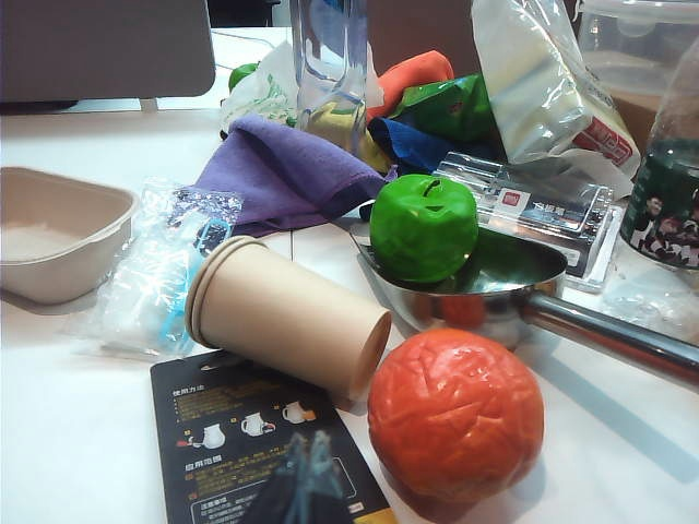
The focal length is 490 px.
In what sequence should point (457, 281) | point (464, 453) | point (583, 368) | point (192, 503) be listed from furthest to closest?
point (457, 281), point (583, 368), point (192, 503), point (464, 453)

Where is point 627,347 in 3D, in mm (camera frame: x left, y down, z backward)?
(-120, 38, -223)

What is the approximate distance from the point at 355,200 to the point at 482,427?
276mm

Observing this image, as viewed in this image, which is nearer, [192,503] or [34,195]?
[192,503]

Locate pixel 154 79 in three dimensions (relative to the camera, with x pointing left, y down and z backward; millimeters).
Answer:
(286, -259, -699)

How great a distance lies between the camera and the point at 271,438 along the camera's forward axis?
254 mm

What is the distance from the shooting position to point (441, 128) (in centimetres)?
50.7

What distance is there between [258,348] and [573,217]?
0.970 ft

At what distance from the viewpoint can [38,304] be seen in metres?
0.357

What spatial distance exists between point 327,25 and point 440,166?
0.157 metres

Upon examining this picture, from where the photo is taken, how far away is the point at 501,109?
1.549 ft

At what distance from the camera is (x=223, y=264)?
0.891 ft

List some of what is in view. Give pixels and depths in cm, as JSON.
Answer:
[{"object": "green toy apple", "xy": [425, 228], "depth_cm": 33.3}, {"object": "black card", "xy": [252, 438], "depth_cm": 25.4}, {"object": "orange ball", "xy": [455, 415], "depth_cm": 19.5}]

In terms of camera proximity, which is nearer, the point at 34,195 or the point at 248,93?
the point at 34,195

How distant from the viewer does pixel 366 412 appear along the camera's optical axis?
0.277 meters

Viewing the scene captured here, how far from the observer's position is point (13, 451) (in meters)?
0.256

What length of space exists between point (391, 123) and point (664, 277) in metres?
0.283

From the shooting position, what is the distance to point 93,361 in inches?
12.20
